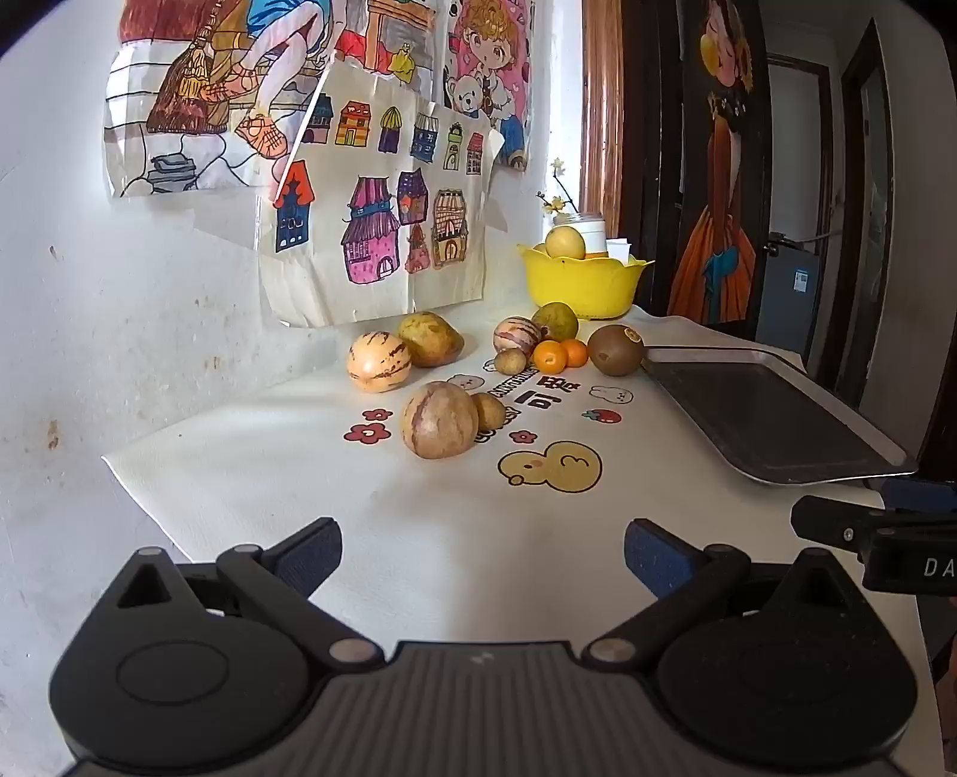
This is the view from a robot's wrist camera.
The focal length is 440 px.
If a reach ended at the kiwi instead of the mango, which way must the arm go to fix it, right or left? Left
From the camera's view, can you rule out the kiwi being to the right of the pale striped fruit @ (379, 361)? No
